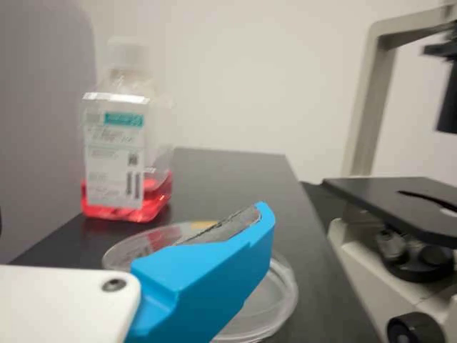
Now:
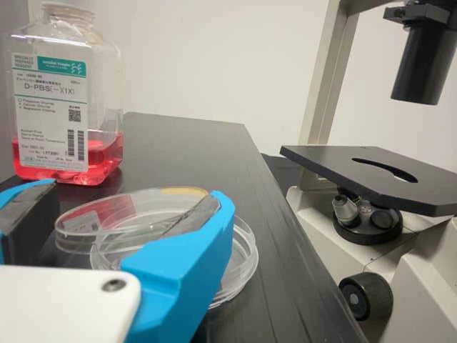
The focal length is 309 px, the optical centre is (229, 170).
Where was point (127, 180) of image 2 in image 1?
[176, 215]
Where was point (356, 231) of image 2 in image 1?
[405, 268]
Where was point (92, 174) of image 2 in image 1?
[146, 210]
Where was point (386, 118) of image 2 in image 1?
[439, 142]
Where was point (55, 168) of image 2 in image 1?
[115, 206]
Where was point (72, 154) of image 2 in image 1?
[130, 193]
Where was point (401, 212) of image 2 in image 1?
[451, 248]
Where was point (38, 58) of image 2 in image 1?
[105, 114]
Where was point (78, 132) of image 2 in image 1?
[136, 174]
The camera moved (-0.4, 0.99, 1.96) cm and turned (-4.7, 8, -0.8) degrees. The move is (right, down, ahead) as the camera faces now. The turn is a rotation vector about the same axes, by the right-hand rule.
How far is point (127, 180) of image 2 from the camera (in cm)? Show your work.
Same point in image 1: (176, 215)
Lens distortion: small
Corrected for the turn = (176, 215) rotated by (4.7, -8, 0.8) degrees = (130, 189)
Parallax in y = 189 − 180 = 9 px, too small to triangulate
Depth by eye ≈ 29.8 cm
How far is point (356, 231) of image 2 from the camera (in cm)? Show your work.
Same point in image 1: (405, 268)
Lens distortion: small
Corrected for the turn = (405, 268) rotated by (4.7, -8, 0.8) degrees = (348, 237)
Parallax in x = 348 − 356 = -8 px, too small to triangulate
Depth by eye ≈ 35.6 cm
